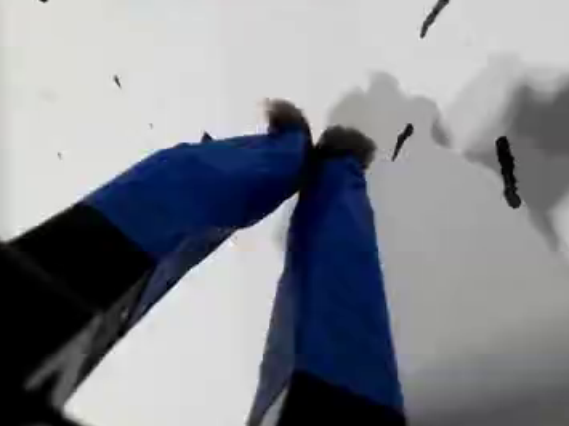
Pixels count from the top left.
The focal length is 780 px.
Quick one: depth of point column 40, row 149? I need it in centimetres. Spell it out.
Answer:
twenty-four centimetres
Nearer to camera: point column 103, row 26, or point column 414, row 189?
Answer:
point column 414, row 189
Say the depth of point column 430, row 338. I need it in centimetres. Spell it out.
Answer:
eighteen centimetres
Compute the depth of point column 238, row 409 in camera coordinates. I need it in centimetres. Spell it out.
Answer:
twenty-two centimetres
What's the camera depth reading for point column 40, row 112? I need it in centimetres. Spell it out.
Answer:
twenty-four centimetres
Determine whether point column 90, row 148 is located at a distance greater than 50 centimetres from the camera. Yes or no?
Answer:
no
